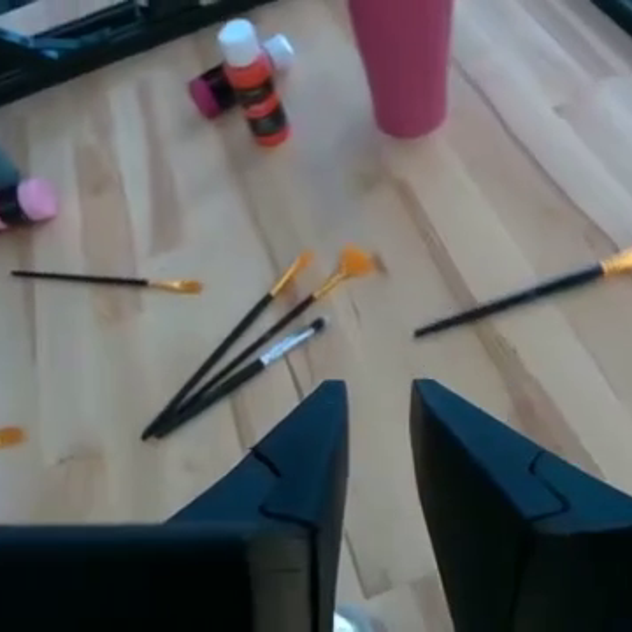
Operator: After rotating the photo 90 degrees clockwise, is the pink cup at (401, 62) higher or lower than the orange bottle at (251, 97)?
Robot: Lower.
Operator: If you numbered the orange bottle at (251, 97) and the pink cup at (401, 62) from left to right, which would get number 1: the orange bottle at (251, 97) or the pink cup at (401, 62)?
Robot: The orange bottle.
